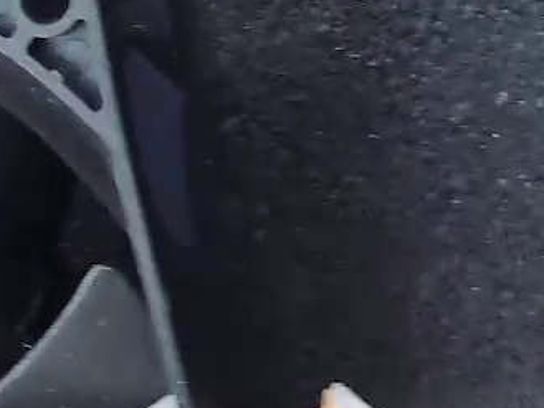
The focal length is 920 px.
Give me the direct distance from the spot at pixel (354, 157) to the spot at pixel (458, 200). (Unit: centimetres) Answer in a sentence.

The distance separating the spot at pixel (354, 157) and the spot at pixel (458, 200) is roughly 1.4 cm.

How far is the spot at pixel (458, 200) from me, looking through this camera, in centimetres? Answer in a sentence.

The range from the camera to the spot at pixel (458, 200) is 11.0 cm.

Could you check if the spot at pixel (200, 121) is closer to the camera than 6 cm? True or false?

False

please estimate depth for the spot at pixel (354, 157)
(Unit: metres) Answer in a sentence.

From the lens, the spot at pixel (354, 157) is about 0.110 m away.

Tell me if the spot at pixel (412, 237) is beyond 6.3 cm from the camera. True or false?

True

